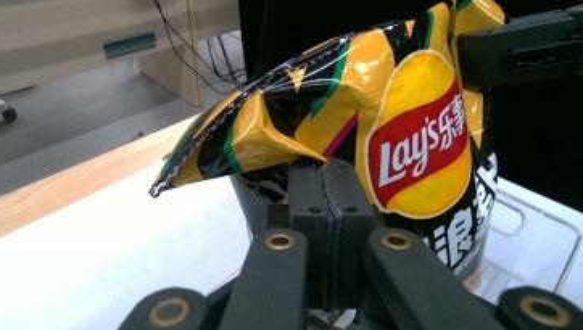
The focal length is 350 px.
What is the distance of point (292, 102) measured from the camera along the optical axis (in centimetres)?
11.4

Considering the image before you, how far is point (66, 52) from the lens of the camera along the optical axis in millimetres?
1211

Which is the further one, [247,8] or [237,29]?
[237,29]

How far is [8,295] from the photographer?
0.29m

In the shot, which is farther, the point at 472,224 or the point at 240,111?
the point at 472,224

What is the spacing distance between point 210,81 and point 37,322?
158.6 centimetres

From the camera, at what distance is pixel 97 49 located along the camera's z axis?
1279 mm

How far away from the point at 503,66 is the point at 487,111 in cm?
2.4

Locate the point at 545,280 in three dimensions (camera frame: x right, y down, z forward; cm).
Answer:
(22.8, 10.4, 31.7)

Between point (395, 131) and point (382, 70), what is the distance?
0.076 ft

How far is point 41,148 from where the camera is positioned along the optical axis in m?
1.41

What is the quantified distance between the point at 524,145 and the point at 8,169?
68.29 inches

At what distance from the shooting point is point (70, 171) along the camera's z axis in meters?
0.44

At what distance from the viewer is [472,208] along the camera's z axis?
17.2cm

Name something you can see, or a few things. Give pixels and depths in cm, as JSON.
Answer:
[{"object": "chip bag", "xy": [390, 110], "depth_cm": 12.8}]

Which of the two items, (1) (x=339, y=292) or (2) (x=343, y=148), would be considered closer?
(1) (x=339, y=292)

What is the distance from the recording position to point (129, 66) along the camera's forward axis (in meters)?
2.06

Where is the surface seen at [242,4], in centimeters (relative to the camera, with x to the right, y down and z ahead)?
(-19.0, -62.1, 134.0)
